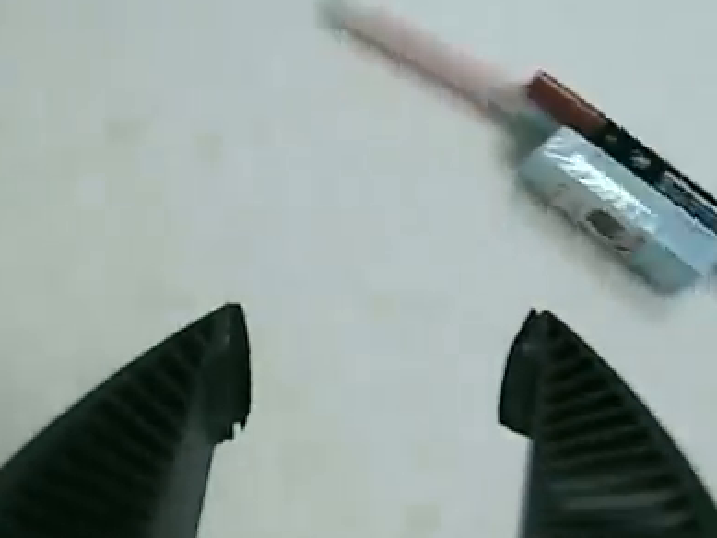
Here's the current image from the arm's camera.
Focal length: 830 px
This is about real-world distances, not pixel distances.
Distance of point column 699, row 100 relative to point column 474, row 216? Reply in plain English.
Estimated: 10.6 cm.
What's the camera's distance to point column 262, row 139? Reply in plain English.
Close to 27.7 cm.
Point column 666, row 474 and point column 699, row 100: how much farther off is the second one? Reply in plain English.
It's 21.5 cm farther away.
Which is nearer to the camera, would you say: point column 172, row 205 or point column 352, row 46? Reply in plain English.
Pretty sure it's point column 172, row 205.
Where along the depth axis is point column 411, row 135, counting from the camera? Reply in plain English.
Looks like 28.9 cm.
